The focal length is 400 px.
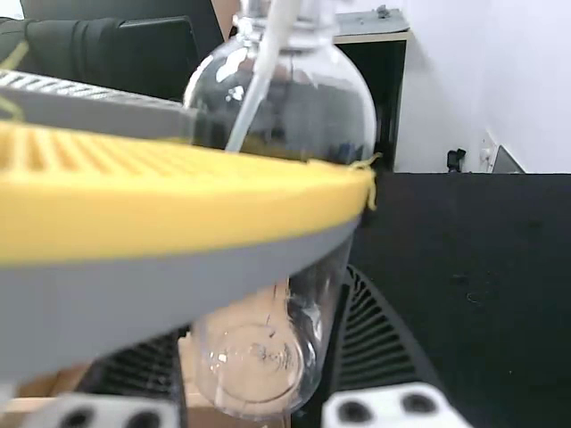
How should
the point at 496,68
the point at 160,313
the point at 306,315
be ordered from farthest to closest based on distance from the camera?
the point at 496,68 → the point at 306,315 → the point at 160,313

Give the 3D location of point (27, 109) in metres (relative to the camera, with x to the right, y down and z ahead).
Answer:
(-0.056, -0.022, 0.090)

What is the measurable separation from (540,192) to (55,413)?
0.406 meters

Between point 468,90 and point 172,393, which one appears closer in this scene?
point 172,393

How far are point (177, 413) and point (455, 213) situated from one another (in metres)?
0.331

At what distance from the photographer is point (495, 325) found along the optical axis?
26.4cm

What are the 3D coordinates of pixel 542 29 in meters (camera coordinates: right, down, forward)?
(0.593, -0.408, 0.911)

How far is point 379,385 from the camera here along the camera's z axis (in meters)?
0.082

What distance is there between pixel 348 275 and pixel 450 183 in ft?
1.062

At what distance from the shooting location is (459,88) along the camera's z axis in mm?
1460

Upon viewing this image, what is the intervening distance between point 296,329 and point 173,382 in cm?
3.2

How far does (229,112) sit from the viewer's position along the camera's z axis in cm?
8.2

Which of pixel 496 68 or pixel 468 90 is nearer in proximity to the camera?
pixel 496 68

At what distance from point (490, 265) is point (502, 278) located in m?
0.014

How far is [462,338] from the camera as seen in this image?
25.9 cm

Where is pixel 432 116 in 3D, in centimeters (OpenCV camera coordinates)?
(60.0, -37.1, 160.3)

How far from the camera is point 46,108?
9.2 cm

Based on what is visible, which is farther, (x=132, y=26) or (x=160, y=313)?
(x=132, y=26)

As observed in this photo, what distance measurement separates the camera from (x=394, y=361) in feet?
0.282

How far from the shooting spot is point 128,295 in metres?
0.052

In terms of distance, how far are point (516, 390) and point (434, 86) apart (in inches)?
58.09

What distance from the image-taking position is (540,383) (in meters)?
0.230

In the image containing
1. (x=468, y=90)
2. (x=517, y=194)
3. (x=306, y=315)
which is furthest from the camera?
(x=468, y=90)
